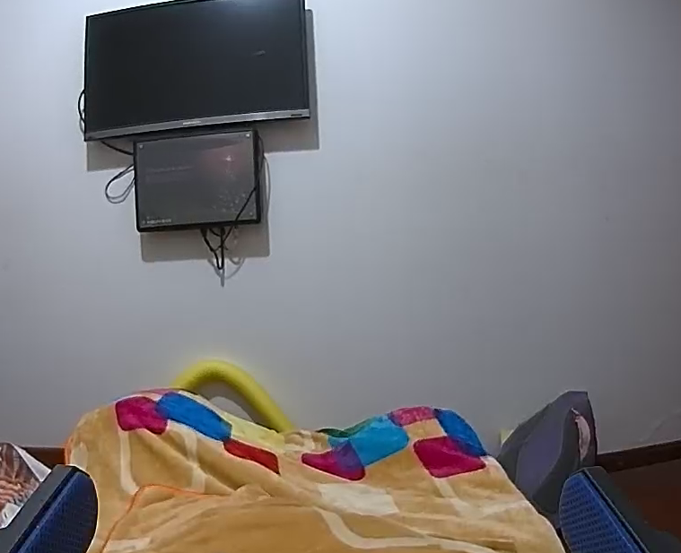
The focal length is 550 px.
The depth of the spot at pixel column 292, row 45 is 1.61 metres.
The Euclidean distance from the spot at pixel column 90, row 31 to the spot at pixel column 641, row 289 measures 2.10 metres.
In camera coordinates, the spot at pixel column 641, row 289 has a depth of 1.80 metres.
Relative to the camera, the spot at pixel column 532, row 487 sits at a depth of 1.50 metres.
